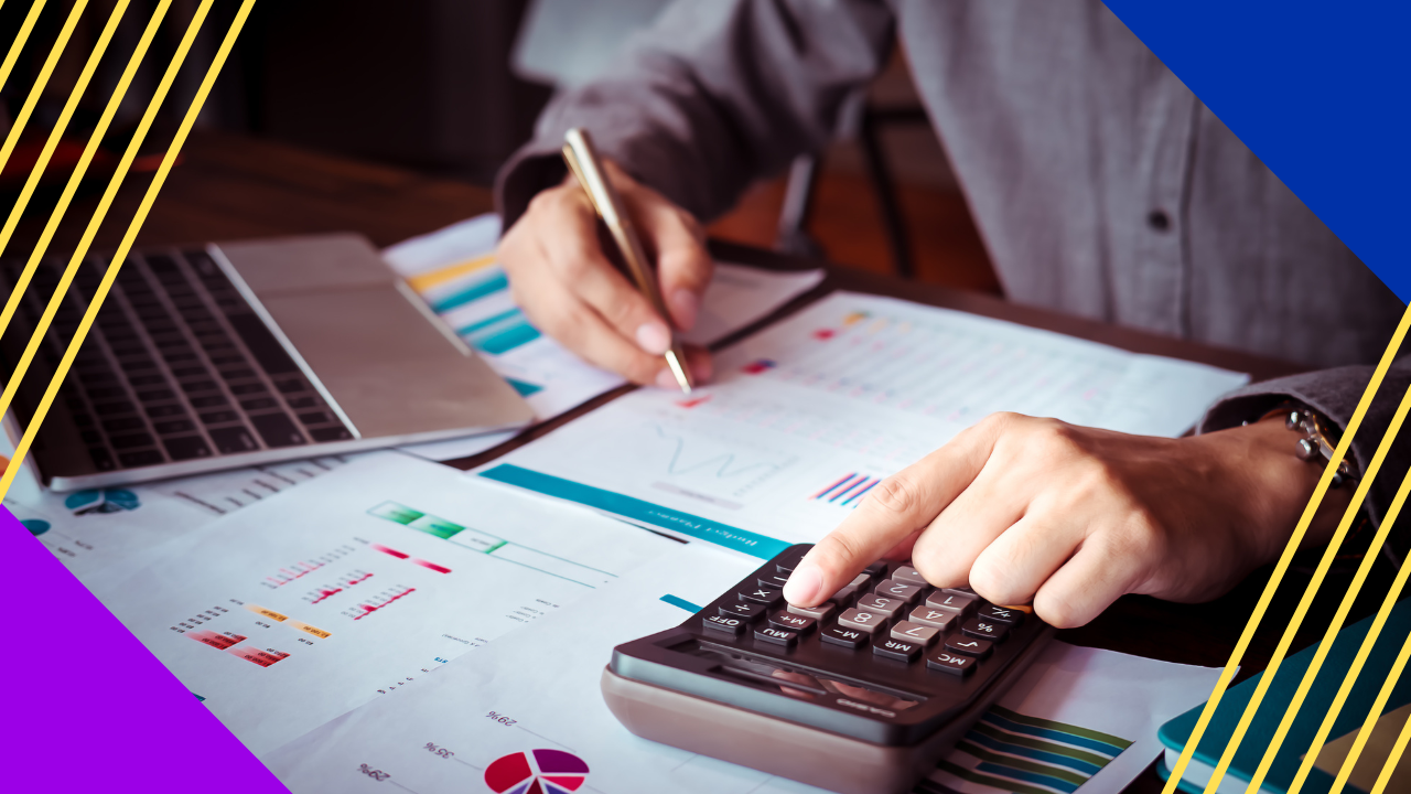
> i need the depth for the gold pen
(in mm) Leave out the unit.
676
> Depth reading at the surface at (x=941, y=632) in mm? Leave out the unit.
459
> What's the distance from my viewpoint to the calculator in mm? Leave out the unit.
441
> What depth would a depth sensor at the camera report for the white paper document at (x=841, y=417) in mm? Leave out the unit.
623
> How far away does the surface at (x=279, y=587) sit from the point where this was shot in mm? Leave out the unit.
506
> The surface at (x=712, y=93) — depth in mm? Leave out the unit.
901
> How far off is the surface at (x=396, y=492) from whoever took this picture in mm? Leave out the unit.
561
